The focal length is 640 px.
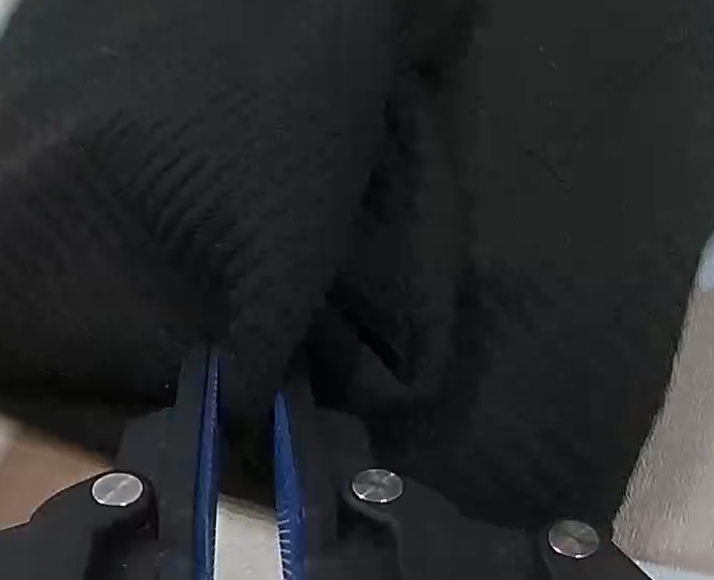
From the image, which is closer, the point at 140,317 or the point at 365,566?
the point at 365,566

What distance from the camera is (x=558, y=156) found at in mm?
150

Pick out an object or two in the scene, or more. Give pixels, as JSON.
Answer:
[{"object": "black garment", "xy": [240, 35]}]

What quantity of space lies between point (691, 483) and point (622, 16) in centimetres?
12.6

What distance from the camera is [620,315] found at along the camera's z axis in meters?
0.13

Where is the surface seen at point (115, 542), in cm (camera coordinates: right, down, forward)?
(-2.8, 3.2, 7.0)

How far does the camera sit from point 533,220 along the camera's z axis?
0.14m

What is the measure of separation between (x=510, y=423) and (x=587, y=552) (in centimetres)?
5.6

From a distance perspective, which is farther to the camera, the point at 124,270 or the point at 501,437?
the point at 124,270

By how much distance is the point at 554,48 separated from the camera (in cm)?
16.2

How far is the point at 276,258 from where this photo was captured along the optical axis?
5.27 inches

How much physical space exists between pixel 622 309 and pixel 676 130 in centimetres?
5.2

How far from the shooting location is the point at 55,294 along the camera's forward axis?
152 millimetres

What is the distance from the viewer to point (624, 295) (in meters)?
0.13

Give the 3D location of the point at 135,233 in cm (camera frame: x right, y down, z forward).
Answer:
(-5.5, -1.4, 15.1)

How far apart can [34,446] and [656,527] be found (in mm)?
168

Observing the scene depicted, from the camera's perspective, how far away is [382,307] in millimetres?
140
